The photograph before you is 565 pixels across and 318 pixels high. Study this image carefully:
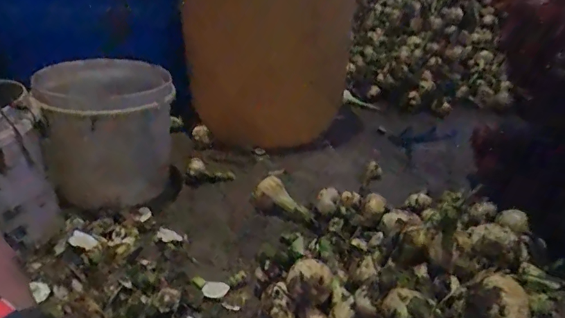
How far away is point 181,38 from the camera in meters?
1.104

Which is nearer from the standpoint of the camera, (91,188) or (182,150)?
(91,188)

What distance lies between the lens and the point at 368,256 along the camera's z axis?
0.616 m

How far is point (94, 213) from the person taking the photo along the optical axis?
77.1cm

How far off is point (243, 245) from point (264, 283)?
143 mm

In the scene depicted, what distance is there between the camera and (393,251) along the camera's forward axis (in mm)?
634

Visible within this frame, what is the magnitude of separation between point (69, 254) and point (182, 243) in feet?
0.586

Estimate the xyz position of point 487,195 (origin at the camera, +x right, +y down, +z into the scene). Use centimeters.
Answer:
(34.3, 6.2, 69.4)

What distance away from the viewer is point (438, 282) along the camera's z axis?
51.5 centimetres

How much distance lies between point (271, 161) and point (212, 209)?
21.7 centimetres

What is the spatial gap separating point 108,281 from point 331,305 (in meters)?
0.323

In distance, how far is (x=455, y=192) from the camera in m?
0.771

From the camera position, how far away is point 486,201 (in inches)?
27.89

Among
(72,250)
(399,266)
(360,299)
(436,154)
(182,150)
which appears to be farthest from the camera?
(182,150)

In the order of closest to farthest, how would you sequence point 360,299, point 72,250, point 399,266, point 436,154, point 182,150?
1. point 360,299
2. point 399,266
3. point 72,250
4. point 436,154
5. point 182,150

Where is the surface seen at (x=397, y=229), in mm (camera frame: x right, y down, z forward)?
(172, 105, 621)

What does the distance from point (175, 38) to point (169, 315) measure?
758 mm

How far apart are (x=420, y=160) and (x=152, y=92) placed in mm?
578

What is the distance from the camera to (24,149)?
23.80 inches

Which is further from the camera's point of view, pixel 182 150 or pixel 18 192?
pixel 182 150

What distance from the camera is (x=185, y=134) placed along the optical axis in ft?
3.724

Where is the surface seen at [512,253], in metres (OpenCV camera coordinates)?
(0.303, 0.125, 0.547)
